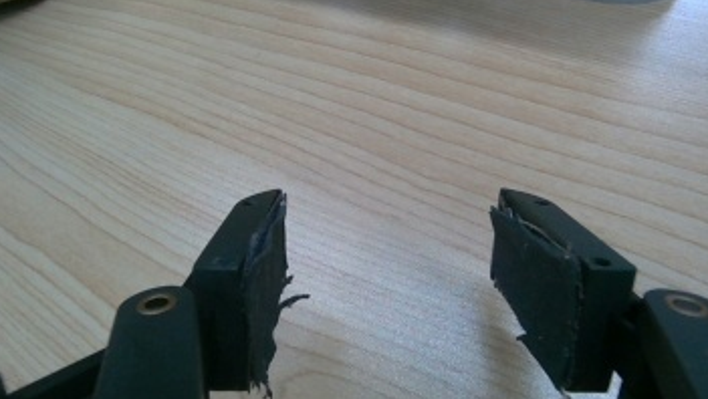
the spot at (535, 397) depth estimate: 10.5cm
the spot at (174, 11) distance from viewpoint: 22.5cm
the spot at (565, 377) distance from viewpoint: 7.5cm
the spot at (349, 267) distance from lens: 13.2cm
